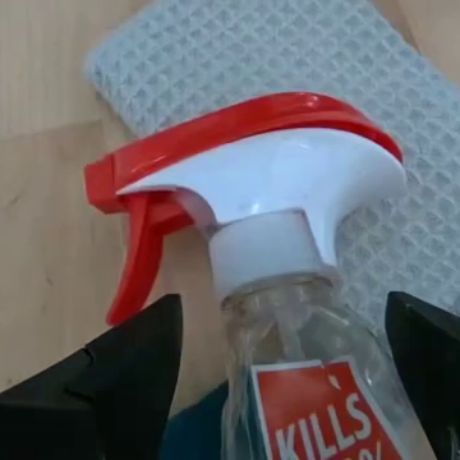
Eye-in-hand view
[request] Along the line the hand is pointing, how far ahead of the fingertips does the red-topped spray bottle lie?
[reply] 0.3 inches.
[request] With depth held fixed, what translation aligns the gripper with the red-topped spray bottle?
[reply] 0.2 inches to the left, then 1.3 inches up.
